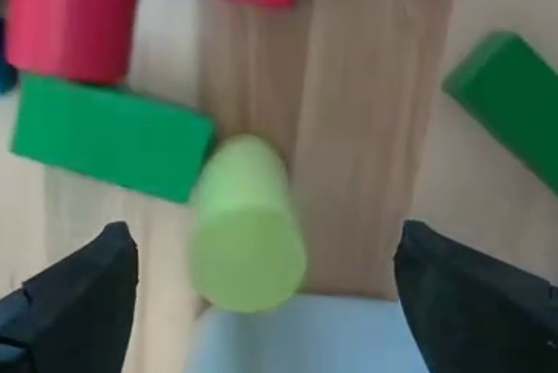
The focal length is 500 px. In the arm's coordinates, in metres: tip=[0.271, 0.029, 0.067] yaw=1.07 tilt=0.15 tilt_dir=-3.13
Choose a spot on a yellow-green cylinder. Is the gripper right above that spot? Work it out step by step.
Yellow-green cylinder: pixel (247, 235)
Going straight down, the gripper lands at: (264, 237)
Offset right in the picture ≈ -0.004 m
Offset up in the picture ≈ 0.000 m
Picture right, in the arm's axes = (cos(yaw), sin(yaw)) = (cos(1.07), sin(1.07)) = (0.480, 0.877)
Picture up, in the arm's axes = (-sin(yaw), cos(yaw)) = (-0.877, 0.480)
Move = offset right × picture right + offset up × picture up = -0.004 × (0.480, 0.877) + 0.000 × (-0.877, 0.480) = (-0.002, -0.004) m
Goal = tip + move = (0.271, 0.029) + (-0.002, -0.004) = (0.269, 0.025) m
Length of the move = √((-0.002)² + (-0.004)²) = 0.004 m
Lined up (within 0.02 m)? 0.004 < 0.02, so yes
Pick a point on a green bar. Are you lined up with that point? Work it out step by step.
Green bar: pixel (506, 86)
Going straight down, the gripper lands at: (264, 237)
Offset right in the picture ≈ 0.073 m
Offset up in the picture ≈ 0.032 m
Picture right, in the arm's axes = (cos(yaw), sin(yaw)) = (cos(1.07), sin(1.07)) = (0.480, 0.877)
Picture up, in the arm's axes = (-sin(yaw), cos(yaw)) = (-0.877, 0.480)
Move = offset right × picture right + offset up × picture up = 0.073 × (0.480, 0.877) + 0.032 × (-0.877, 0.480) = (0.007, 0.079) m
Goal = tip + move = (0.271, 0.029) + (0.007, 0.079) = (0.278, 0.108) m
Length of the move = √(0.007² + 0.079²) = 0.079 m
Lined up (within 0.02 m)? 0.079 ≥ 0.02, so no
